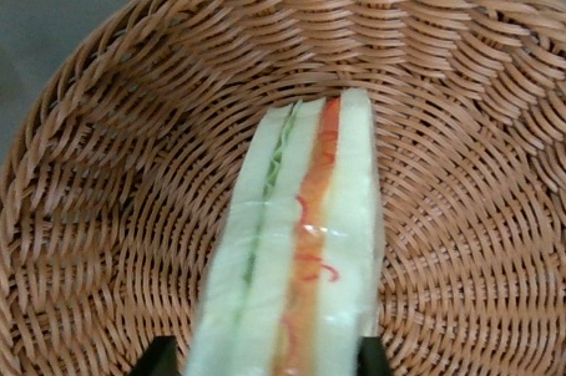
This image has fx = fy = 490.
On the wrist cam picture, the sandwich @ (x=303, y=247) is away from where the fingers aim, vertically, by 38 mm up.
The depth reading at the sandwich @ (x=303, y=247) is 160 mm.
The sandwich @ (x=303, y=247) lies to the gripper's right.
